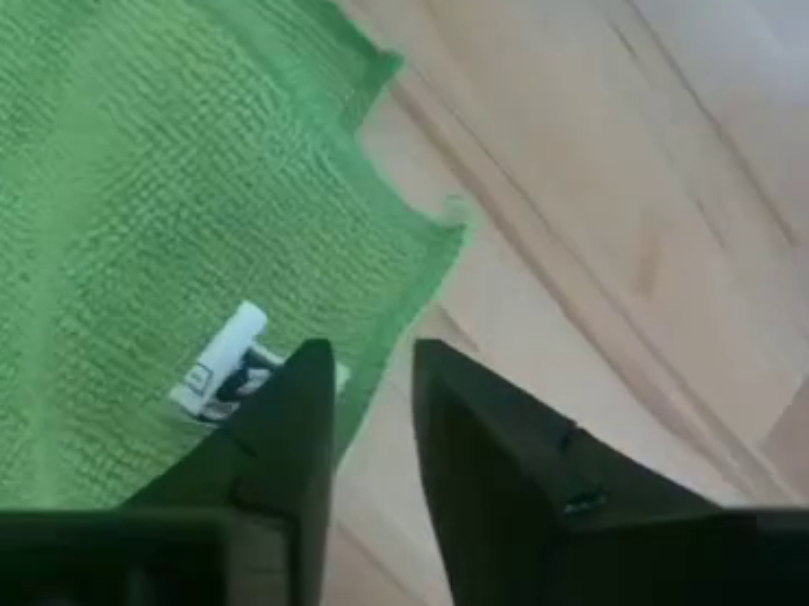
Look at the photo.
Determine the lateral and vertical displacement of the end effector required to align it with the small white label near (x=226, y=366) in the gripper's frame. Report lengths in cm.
left: 2.8 cm, then down: 2.2 cm
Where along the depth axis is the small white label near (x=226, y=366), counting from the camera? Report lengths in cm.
approx. 15.1 cm
